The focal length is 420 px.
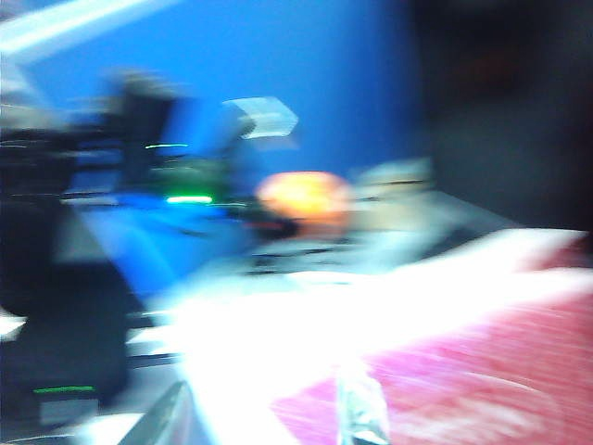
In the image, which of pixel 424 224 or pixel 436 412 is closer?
pixel 436 412

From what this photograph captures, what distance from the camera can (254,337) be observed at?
674 millimetres

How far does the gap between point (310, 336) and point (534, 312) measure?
149mm

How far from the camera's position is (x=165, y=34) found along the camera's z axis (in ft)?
1.870

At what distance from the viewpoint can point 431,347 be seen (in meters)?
0.277

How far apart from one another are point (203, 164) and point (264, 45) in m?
0.339

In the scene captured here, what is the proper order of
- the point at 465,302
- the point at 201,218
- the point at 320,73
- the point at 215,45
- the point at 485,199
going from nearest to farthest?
the point at 465,302 < the point at 201,218 < the point at 485,199 < the point at 215,45 < the point at 320,73

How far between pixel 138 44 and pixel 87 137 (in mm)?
262

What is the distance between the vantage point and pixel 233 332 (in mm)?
693

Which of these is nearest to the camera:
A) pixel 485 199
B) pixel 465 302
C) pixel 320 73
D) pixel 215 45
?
pixel 465 302

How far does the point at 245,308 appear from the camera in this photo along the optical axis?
0.726 meters

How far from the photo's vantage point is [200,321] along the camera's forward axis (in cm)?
73.3

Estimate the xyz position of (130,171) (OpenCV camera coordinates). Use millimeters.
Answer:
(-148, -43, 363)

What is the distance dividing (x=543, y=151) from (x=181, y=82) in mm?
471

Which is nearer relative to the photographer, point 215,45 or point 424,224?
point 215,45

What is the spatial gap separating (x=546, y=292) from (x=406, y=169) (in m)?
0.651

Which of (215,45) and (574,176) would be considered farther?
(215,45)

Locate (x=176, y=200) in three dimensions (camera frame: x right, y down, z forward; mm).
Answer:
(-112, -18, 375)

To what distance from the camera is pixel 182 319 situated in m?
0.745

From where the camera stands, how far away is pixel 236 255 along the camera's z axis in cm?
79.9

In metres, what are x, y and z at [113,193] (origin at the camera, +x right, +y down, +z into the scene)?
(-0.168, -0.025, 0.377)

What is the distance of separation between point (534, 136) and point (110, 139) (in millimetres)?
393

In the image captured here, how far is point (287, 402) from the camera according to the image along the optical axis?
11.53 inches
